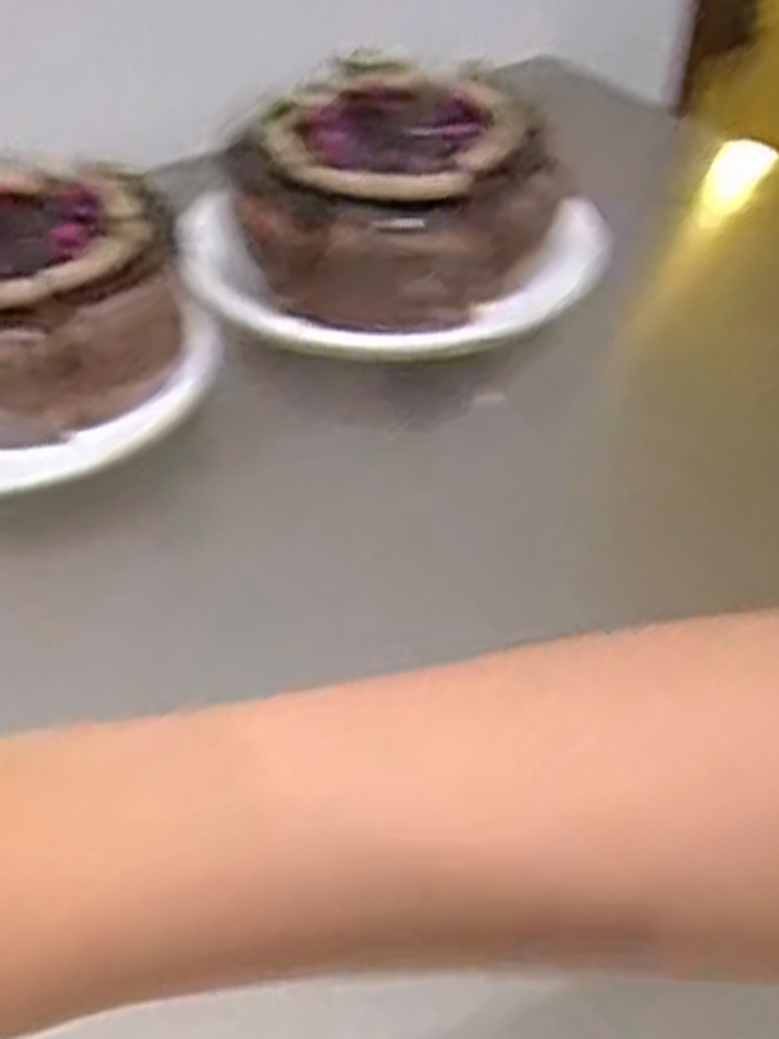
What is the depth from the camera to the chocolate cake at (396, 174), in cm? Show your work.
Edge pixels: (227, 185), (568, 185)
True size parallel to the image plane: about 17.0 cm
Size in the image = 568 - 227 = 341 px
Focal length: about 1410 px
Depth = focal length * true size / size in the image = 1410 * 17.0 / 341 = 70.3 cm
